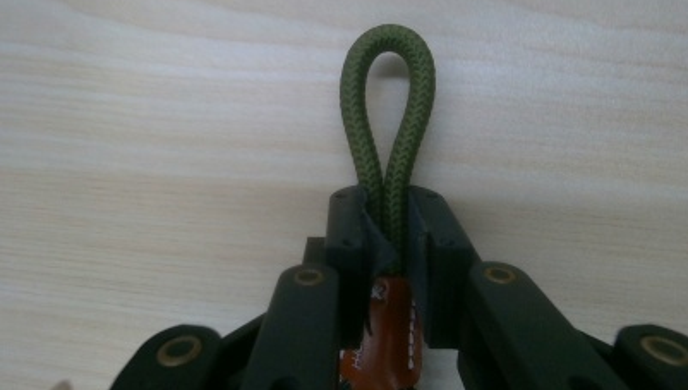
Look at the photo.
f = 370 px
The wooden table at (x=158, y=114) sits 5 inches from the camera.
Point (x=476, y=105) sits 4 inches from the camera.
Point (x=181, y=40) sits 5 inches from the camera.
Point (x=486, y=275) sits 3 inches from the camera.
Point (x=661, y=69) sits 4 inches from the camera.
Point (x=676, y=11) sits 4 inches from the camera.
